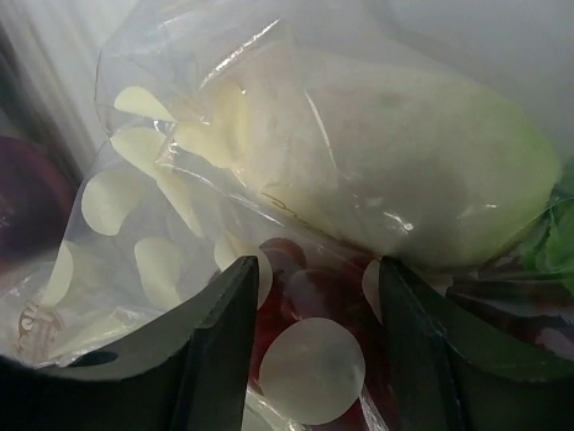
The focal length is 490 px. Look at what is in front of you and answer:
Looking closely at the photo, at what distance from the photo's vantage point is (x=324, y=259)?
150mm

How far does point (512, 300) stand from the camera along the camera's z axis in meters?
0.131

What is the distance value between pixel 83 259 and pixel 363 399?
120 millimetres

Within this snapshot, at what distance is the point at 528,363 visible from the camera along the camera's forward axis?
6.8 cm

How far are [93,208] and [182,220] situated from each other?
4.1cm

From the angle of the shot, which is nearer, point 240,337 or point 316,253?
point 240,337

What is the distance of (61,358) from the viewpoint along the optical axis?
18.5 cm

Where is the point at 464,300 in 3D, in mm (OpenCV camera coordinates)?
(50, 24, 134)

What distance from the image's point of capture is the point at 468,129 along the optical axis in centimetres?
13.6

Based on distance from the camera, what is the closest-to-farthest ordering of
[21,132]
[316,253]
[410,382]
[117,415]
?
[117,415] → [410,382] → [316,253] → [21,132]

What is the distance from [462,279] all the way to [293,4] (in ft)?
0.383

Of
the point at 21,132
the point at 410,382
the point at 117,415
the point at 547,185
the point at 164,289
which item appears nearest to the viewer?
the point at 117,415

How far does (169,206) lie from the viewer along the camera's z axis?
176mm

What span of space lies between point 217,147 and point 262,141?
15 mm

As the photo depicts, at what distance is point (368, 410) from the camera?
13.4 centimetres

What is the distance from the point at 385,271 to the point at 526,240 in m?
0.043

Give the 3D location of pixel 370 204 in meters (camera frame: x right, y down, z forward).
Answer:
(0.025, -0.003, 0.140)

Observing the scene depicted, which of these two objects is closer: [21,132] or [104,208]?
[104,208]

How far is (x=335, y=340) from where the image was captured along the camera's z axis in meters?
0.139

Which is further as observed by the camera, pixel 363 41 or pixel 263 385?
pixel 363 41

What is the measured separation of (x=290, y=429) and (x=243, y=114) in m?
0.097

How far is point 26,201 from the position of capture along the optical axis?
26.9 cm

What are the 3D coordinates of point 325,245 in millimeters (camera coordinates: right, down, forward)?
(12, 9, 150)
